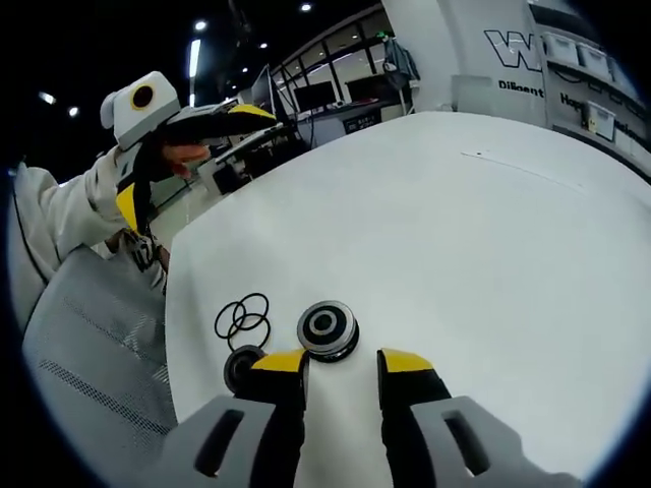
[INFO] pixel [209, 86] distance from viewpoint: 303 centimeters
[INFO] pixel [210, 399] distance from viewpoint: 13 centimeters
[INFO] pixel [217, 193] distance from viewpoint: 339 centimeters
[INFO] pixel [388, 190] distance from viewpoint: 29 centimeters
[INFO] pixel [307, 305] distance from viewpoint: 18 centimeters
[INFO] pixel [195, 98] distance from viewpoint: 307 centimeters
[INFO] true distance pixel [307, 305] to pixel [210, 399]: 13 centimeters
[INFO] point-to-point distance pixel [374, 307]–pixel [217, 193]: 402 centimeters
